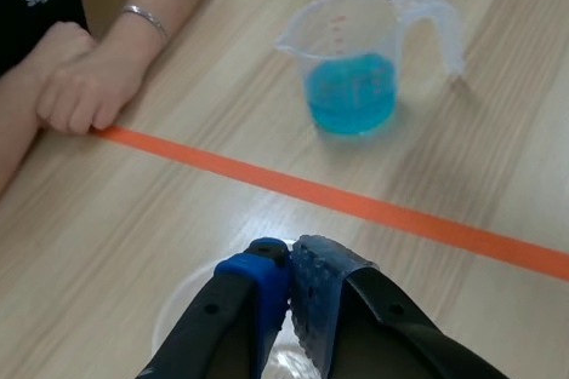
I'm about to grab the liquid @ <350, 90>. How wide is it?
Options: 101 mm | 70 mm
70 mm
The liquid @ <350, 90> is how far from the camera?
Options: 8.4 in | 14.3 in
14.3 in
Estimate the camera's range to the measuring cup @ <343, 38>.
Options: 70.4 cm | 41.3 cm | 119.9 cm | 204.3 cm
41.3 cm
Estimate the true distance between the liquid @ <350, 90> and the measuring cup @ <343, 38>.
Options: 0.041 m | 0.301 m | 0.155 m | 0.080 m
0.080 m
